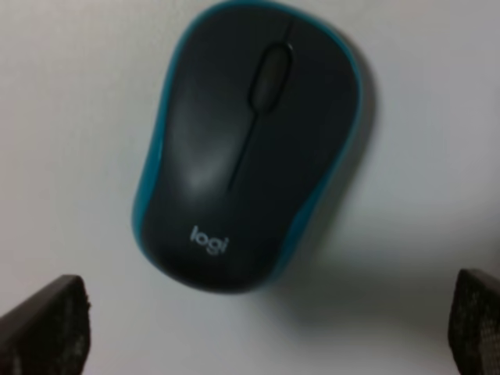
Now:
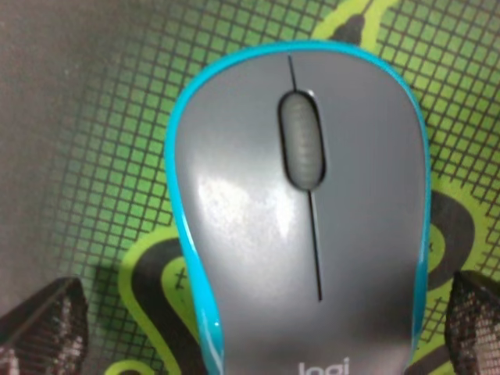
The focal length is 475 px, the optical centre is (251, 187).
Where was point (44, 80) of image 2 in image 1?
out of view
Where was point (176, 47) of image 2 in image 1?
out of view
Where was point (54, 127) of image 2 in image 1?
out of view
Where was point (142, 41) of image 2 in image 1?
out of view
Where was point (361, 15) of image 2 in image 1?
out of view
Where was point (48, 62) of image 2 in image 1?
out of view
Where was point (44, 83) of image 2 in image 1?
out of view
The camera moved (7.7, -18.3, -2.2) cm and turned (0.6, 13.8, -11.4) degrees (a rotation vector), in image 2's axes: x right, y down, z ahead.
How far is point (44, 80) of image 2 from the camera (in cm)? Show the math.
Match in image 1: out of view, so can't triangulate
Estimated depth ≈ 11.4 cm
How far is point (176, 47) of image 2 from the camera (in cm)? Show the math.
Match in image 1: out of view, so can't triangulate
Estimated depth ≈ 11.3 cm
